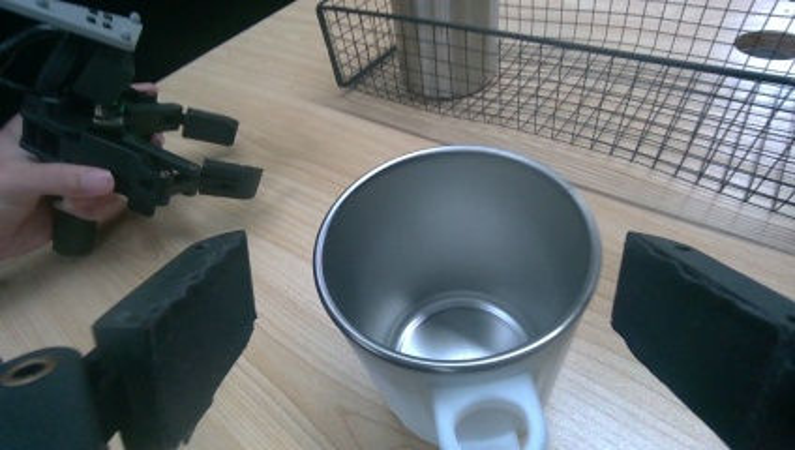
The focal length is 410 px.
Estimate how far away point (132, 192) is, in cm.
24.6
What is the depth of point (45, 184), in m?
0.231
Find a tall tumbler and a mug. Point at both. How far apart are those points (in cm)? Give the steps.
Tall tumbler: pixel (449, 57), depth ≈ 32.1 cm
Mug: pixel (456, 263), depth ≈ 19.8 cm
Gap in the image plane ≈ 15.1 cm
Depth gap = 32.1 − 19.8 = 12.3 cm
Total distance = √(gap in the image plane² + depth gap²) = √(15.1² + 12.3²) = 19.5 cm
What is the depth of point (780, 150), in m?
0.255
